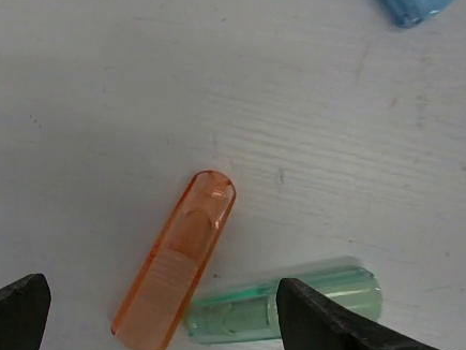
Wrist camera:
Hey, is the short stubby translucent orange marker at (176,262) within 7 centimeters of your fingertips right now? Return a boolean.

true

